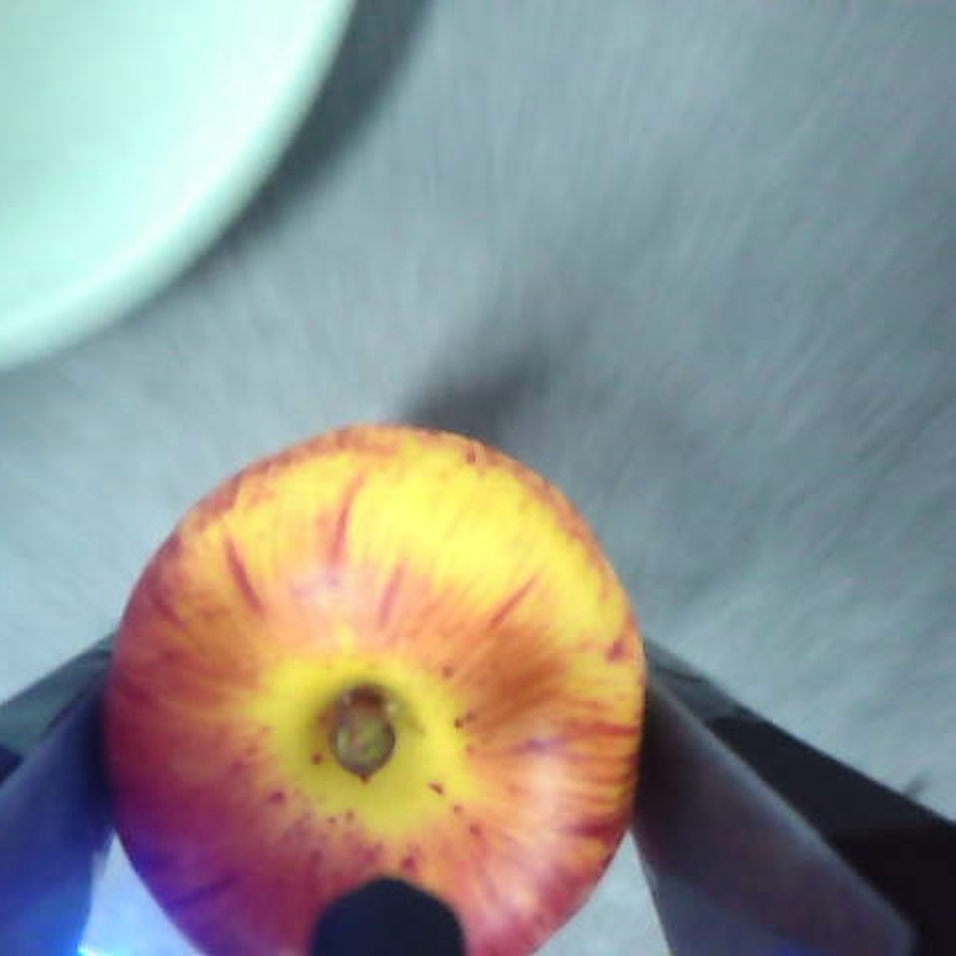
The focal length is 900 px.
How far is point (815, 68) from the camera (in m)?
0.167
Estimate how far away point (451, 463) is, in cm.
10.2
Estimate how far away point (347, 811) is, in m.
0.096
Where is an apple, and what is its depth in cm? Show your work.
Location: (379, 668)
Endpoints: (108, 690), (642, 690)
Apparent size = 642 - 108 = 534 px
True size ≈ 6.1 cm
Distance = focal length × true size / apparent size = 900 × 6.1 / 534 = 10.3 cm
